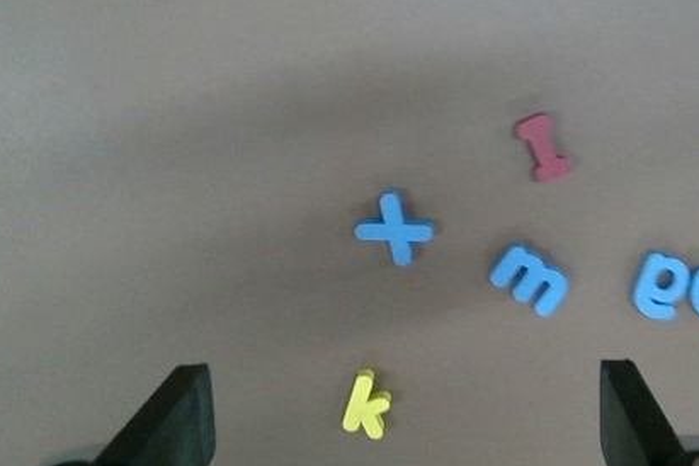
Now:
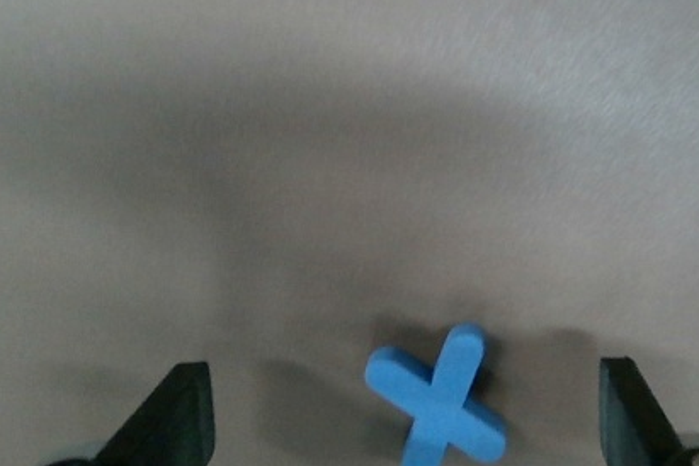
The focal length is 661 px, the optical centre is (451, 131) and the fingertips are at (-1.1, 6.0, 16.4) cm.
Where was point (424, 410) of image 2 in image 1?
[390, 234]
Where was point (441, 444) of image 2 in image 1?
[405, 244]
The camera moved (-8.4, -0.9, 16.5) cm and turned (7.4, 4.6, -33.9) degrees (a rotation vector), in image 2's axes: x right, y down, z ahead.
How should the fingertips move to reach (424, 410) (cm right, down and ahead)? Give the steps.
Match in image 1: (390, 234)
Lens distortion: small
Corrected for the turn = (390, 234) rotated by (-7.4, -4.6, 33.9) degrees = (263, 251)
Parallax in x = 263 − 424 = -161 px
Pixels from centre = 263 − 451 = -188 px
Depth = (focal length × move right − pixels from centre × move ahead) ÷ parallax = (661 × (-8.4) − (-188) × 16.5) ÷ (-161) = (-5552.4 − (-3102)) ÷ (-161) = -2450.4 ÷ (-161) = 15.2 cm
Right of the camera = (x − centre x) × depth ÷ focal length = (424 − 451) × 15.2 ÷ 661 = -0.6 cm
Down from the camera = (y − centre y) × depth ÷ focal length = (410 − 131) × 15.2 ÷ 661 = 6.4 cm
From the fingertips = (right, down, depth) − fingertips = (-0.6, 6.4, 15.2) − (-1.1, 6.0, 16.4) = (0.5, 0.4, -1.2) cm
Would the fingertips close on that exact spot? yes
